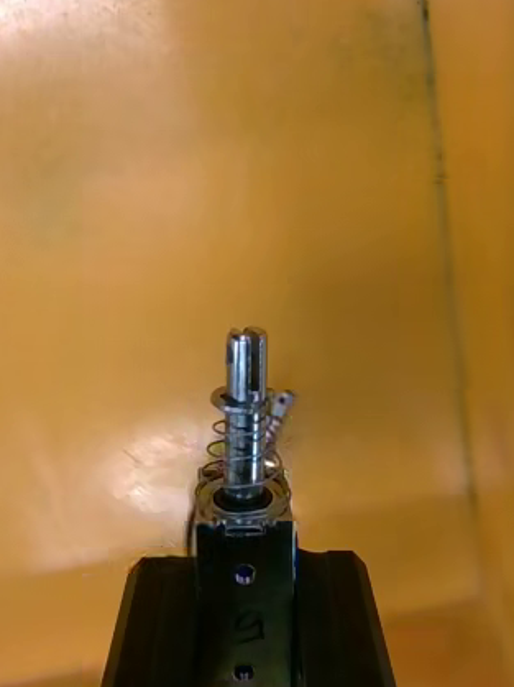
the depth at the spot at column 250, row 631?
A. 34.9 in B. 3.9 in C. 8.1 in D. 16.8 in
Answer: B.
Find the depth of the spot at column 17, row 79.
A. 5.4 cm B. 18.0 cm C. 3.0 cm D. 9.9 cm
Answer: B.
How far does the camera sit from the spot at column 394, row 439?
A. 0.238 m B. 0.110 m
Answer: A.
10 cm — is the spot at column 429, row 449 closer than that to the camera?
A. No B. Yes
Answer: A.
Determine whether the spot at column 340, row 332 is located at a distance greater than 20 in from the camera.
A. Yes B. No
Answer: B.
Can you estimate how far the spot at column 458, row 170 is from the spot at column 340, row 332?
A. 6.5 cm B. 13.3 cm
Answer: A.
